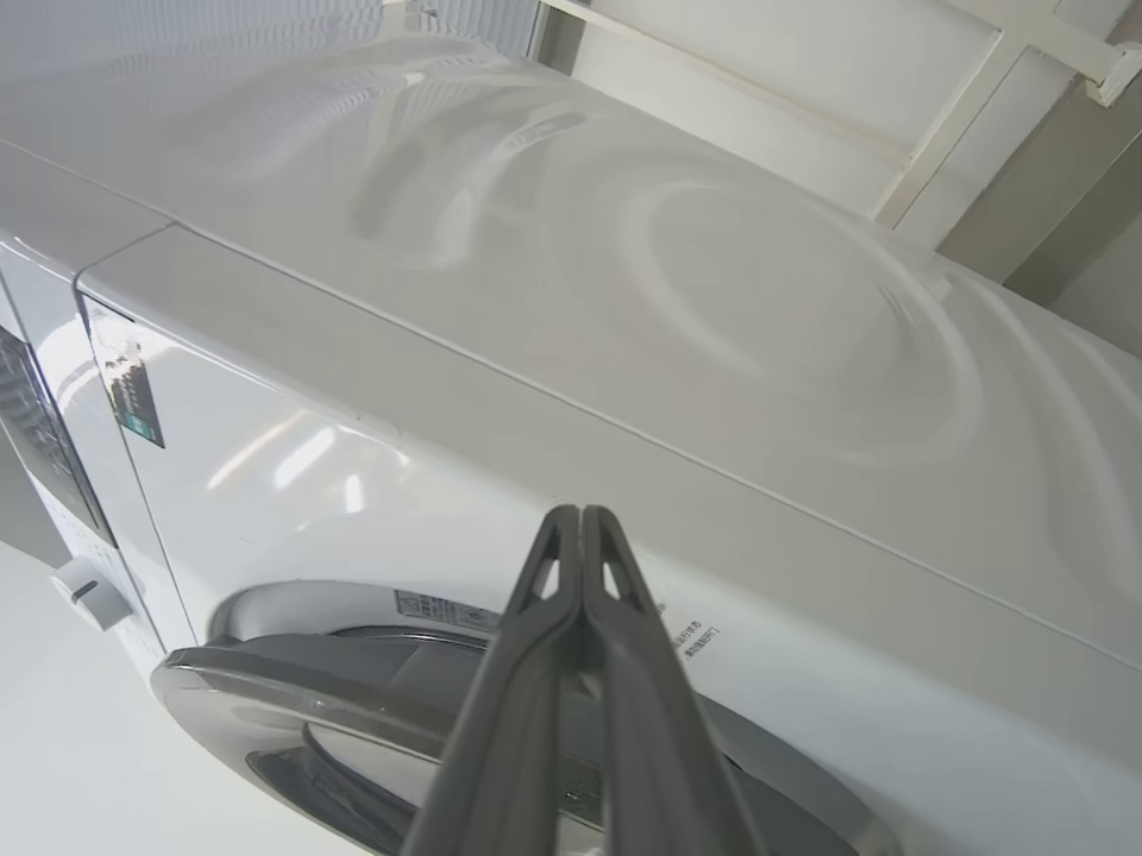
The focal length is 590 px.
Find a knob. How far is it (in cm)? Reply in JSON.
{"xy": [92, 596], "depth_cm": 37.0}
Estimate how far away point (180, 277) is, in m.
0.195
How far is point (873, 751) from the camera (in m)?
0.203
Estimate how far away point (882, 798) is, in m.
0.219
